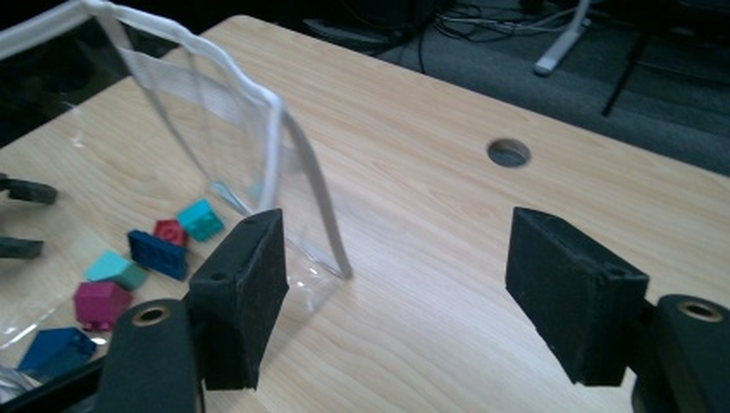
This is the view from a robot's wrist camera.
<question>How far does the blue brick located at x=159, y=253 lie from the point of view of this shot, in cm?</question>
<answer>34.5</answer>
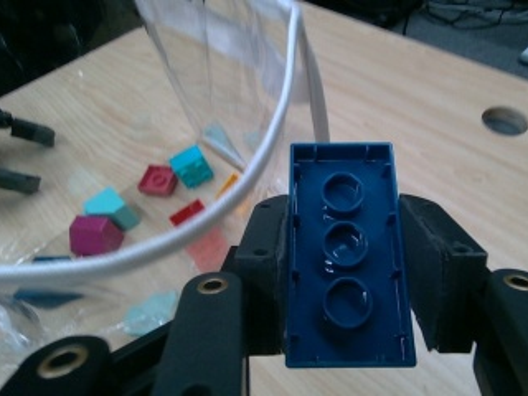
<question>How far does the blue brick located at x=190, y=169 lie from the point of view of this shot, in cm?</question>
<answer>34.9</answer>
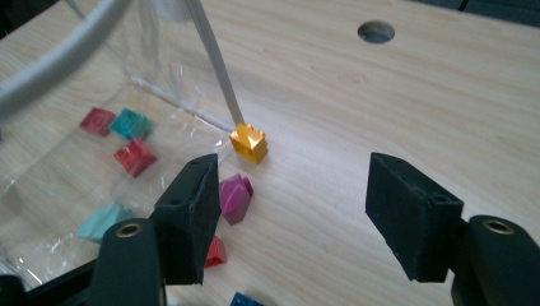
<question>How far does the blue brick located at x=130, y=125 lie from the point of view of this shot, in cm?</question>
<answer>32.0</answer>
